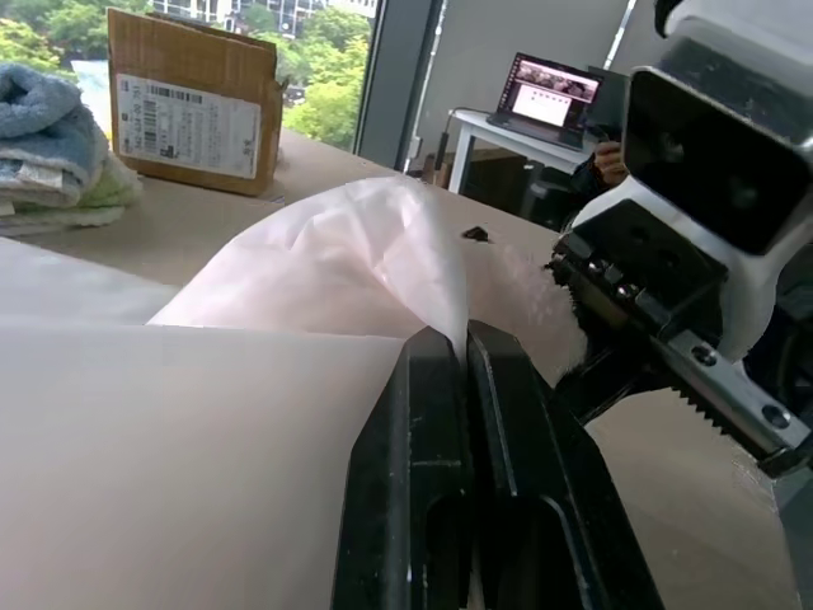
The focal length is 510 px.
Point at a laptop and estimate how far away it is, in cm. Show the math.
Pixel: (553, 95)
Edge pixels: (504, 87), (586, 112)
Size in pixels = sqrt((586 - 504)^2 + (112 - 87)^2) = 86 px
Physical size: about 17.4 cm
Depth = focal length * physical size / size in pixels = 510 * 17.4 / 86 = 103.2 cm
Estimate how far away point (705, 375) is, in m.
0.130
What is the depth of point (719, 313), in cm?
14.0
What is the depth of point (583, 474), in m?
0.061
